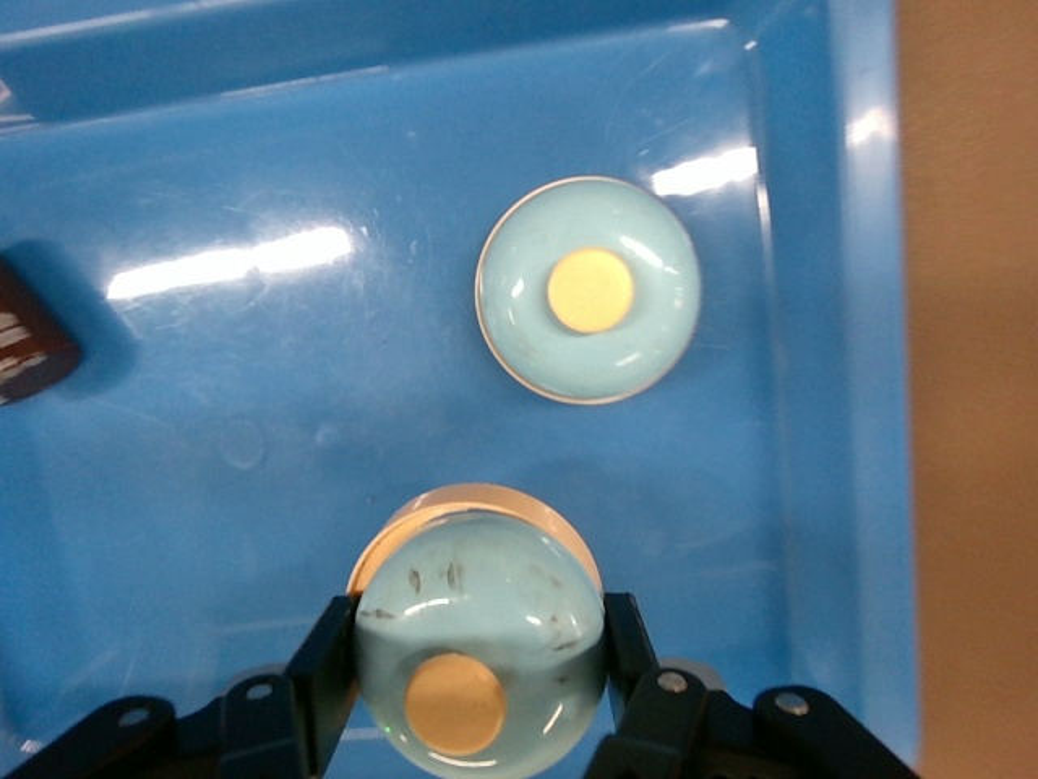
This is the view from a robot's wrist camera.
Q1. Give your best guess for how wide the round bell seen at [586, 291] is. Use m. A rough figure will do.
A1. about 0.06 m

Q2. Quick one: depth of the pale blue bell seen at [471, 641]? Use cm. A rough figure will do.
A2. about 12 cm

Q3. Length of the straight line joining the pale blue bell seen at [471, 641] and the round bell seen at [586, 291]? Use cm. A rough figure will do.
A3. about 8 cm

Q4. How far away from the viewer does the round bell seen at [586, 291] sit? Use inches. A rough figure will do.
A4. about 6 in

